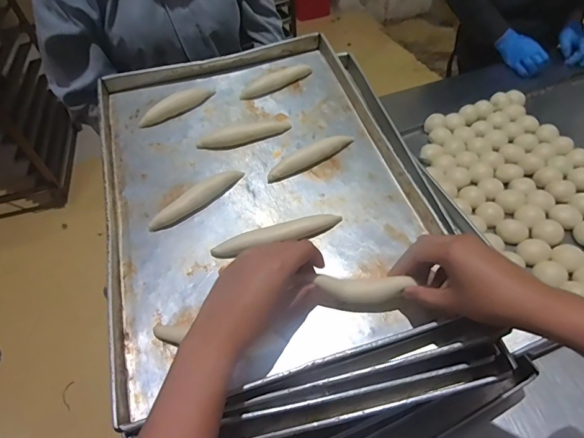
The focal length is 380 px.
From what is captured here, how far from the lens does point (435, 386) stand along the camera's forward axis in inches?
16.57

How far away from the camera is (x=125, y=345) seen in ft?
1.314

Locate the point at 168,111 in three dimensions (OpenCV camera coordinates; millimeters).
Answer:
(-191, -167, 595)

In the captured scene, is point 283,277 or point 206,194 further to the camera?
point 206,194

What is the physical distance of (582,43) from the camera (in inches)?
42.57

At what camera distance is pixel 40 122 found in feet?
6.485

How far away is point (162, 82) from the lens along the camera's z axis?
0.647 m

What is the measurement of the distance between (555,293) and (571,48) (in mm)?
1113

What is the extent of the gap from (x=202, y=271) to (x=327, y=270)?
0.148m

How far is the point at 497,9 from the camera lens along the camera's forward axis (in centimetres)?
112.9

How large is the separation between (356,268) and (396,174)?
0.151 meters

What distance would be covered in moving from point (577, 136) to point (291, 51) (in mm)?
734

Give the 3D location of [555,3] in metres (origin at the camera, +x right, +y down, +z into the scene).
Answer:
(0.773, -0.633, 1.128)

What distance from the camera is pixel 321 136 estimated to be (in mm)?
578

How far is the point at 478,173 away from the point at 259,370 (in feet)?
2.070

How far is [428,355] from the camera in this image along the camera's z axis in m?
0.378

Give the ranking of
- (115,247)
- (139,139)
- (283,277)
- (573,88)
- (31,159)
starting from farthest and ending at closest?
(31,159) > (573,88) > (139,139) > (115,247) > (283,277)

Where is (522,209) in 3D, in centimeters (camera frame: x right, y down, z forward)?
(43.2, -1.8, 72.0)

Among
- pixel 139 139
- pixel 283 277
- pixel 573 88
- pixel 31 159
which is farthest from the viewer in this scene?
pixel 31 159

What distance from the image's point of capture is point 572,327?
0.306m

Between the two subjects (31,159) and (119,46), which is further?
(31,159)

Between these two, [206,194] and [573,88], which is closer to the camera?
[206,194]

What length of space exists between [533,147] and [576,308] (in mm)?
642
